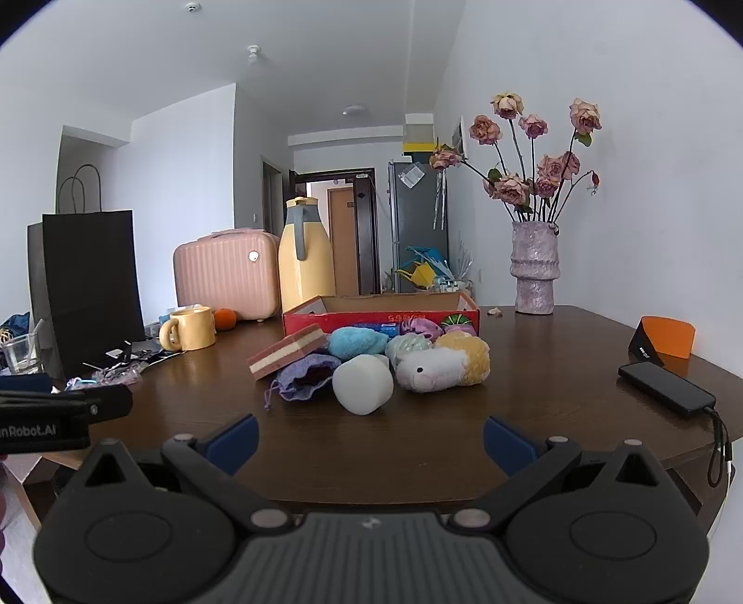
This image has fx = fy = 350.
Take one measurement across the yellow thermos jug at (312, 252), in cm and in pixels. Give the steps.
Real size ~ 13.0 cm
Edge pixels: (279, 255), (331, 251)
Apparent size = sqrt((331 - 279)**2 + (255 - 251)**2) = 52 px
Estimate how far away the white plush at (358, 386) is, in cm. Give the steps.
Real size ~ 6.4 cm
Edge pixels: (335, 394), (391, 375)
Apparent size = sqrt((391 - 335)**2 + (394 - 375)**2) = 59 px
Depth = focal length * real size / apparent size = 350 * 6.4 / 59 = 38.0 cm
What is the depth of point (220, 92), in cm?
251.7
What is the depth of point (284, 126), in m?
3.892
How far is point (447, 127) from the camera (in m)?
2.697
